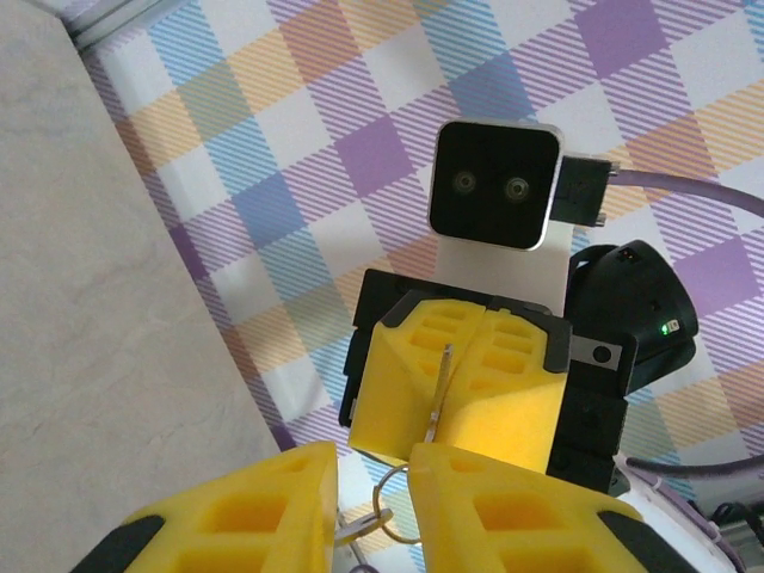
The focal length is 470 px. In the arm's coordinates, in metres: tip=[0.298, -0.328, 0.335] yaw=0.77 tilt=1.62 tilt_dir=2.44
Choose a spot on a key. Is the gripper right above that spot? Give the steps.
Key: at (439, 388)
Going straight down, the gripper lands at: (379, 465)
Gap right in the picture ≈ -0.004 m
Gap up in the picture ≈ 0.011 m
Picture right, in the arm's axes = (cos(yaw), sin(yaw)) = (cos(0.77), sin(0.77)) = (0.718, 0.696)
Picture up, in the arm's axes = (-sin(yaw), cos(yaw)) = (-0.696, 0.718)
Move = gap right × picture right + gap up × picture up = -0.004 × (0.718, 0.696) + 0.011 × (-0.696, 0.718) = (-0.011, 0.005) m
Goal = tip + move = (0.298, -0.328) + (-0.011, 0.005) = (0.287, -0.323) m
Length of the move = √((-0.011)² + 0.005²) = 0.012 m
Lined up (within 0.02 m)? 0.012 < 0.02, so yes
